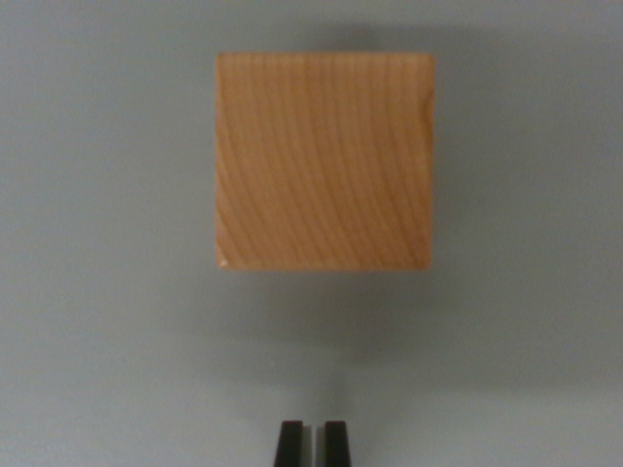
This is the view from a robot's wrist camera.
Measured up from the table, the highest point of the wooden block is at 43 mm.
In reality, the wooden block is 44 mm wide.
